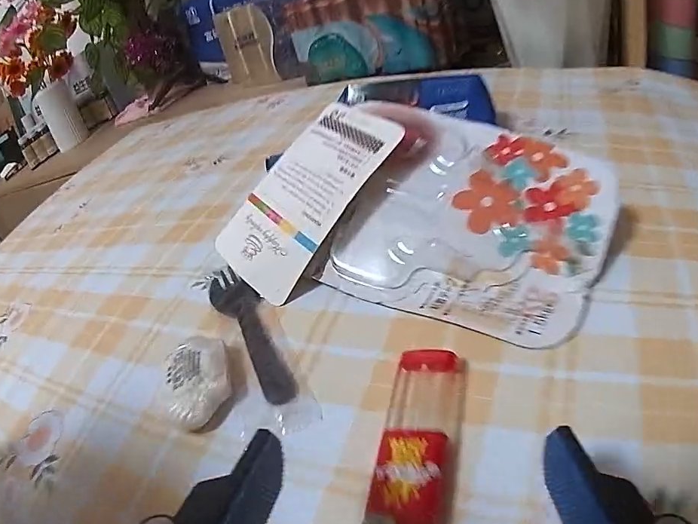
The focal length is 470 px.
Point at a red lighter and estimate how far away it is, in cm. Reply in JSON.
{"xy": [407, 497], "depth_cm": 13.6}
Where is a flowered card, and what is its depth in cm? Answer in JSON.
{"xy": [487, 229], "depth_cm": 21.3}
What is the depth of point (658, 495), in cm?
12.8
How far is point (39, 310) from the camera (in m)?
0.280
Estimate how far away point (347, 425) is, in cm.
17.0
